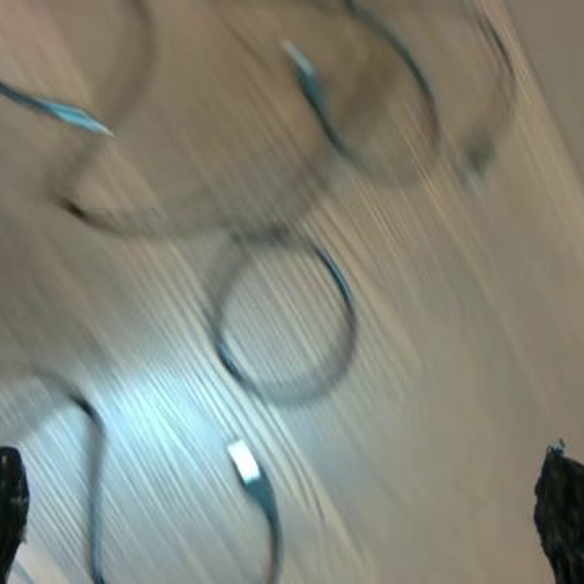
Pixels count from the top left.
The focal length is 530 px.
Input: Horizontally speaking, is the plug at column 242, row 463 right of the tool tip?
Output: no
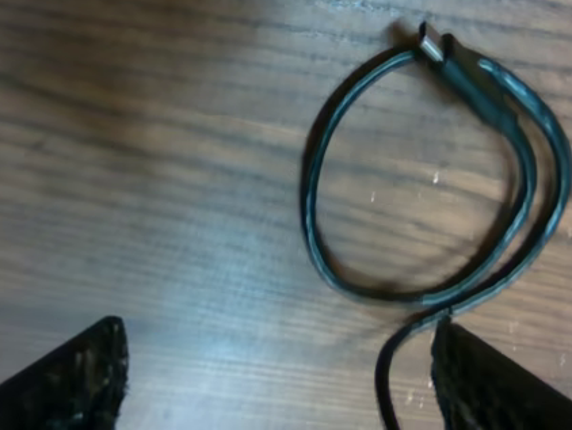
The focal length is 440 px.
Input: Horizontally speaking, is the plug at column 434, row 40 right of the tool tip?
Output: yes
